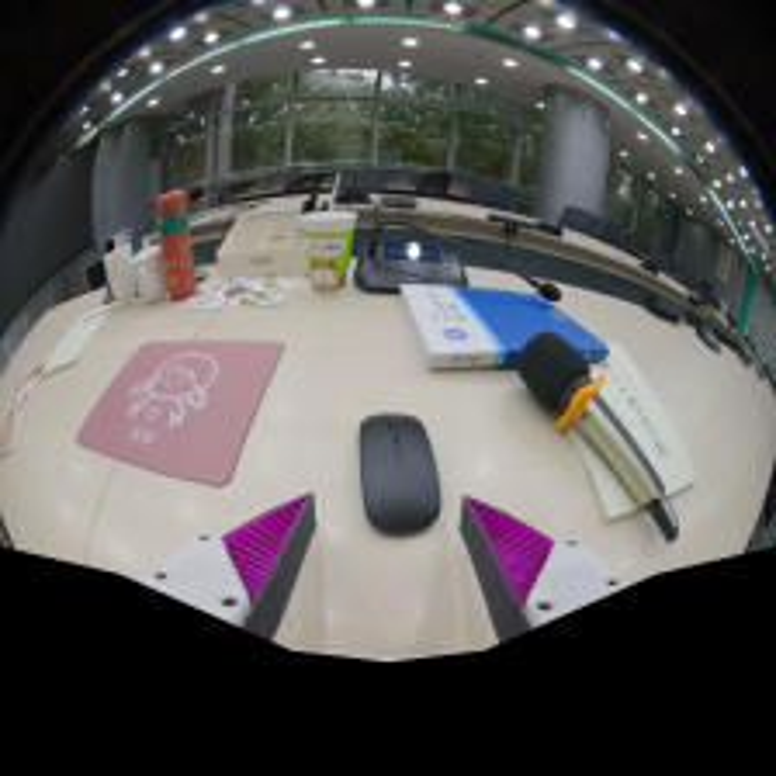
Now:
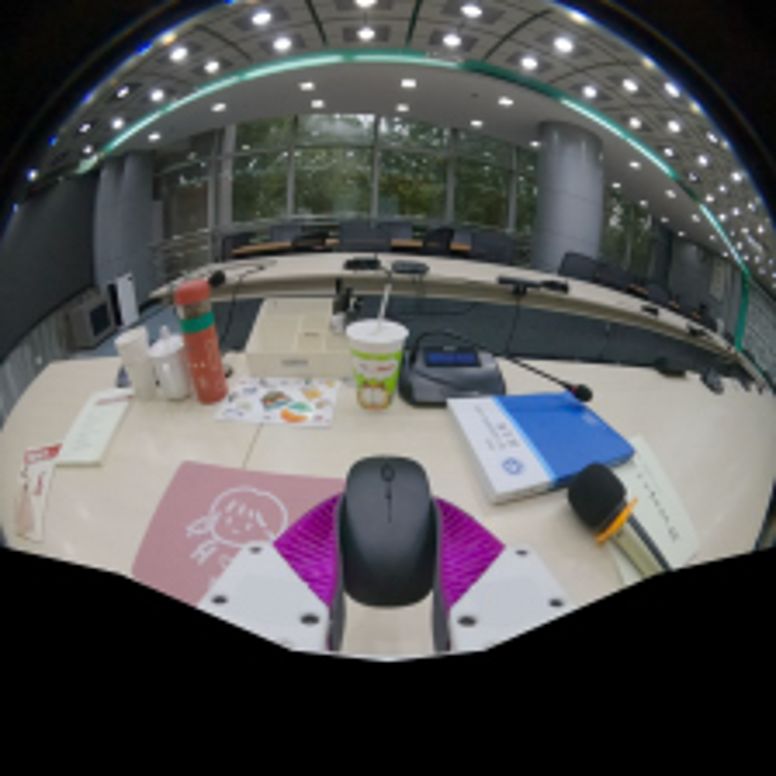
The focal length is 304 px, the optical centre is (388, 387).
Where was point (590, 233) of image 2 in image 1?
[594, 193]
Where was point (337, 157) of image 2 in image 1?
[340, 111]
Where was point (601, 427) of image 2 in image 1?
[569, 324]
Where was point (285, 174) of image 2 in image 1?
[285, 126]
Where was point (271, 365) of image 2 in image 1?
[240, 264]
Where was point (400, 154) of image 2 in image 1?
[404, 107]
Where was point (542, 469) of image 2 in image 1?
[490, 341]
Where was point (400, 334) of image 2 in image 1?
[349, 216]
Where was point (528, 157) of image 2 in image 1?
[534, 118]
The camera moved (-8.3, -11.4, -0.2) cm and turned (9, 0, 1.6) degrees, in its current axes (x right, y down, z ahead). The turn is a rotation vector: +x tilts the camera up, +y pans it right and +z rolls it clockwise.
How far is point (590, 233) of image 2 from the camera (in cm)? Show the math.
Match in image 1: (594, 193)
Lens distortion: too large to triangulate
Depth by eye: about 281.6 cm
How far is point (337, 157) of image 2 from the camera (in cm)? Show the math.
Match in image 1: (340, 111)
Lens distortion: too large to triangulate
Depth by eye: about 372.2 cm
